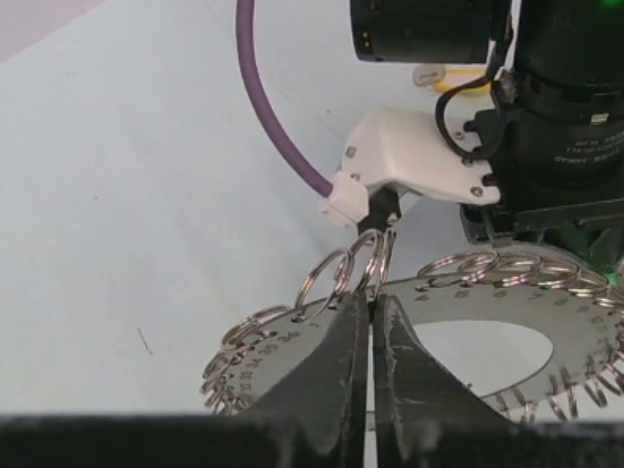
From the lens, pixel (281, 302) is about 42.0 centimeters away.
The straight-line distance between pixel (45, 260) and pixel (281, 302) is 20.4 centimeters.
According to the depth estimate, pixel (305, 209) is 45.2 centimeters from the camera.
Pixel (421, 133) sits 29.0 centimeters from the camera.
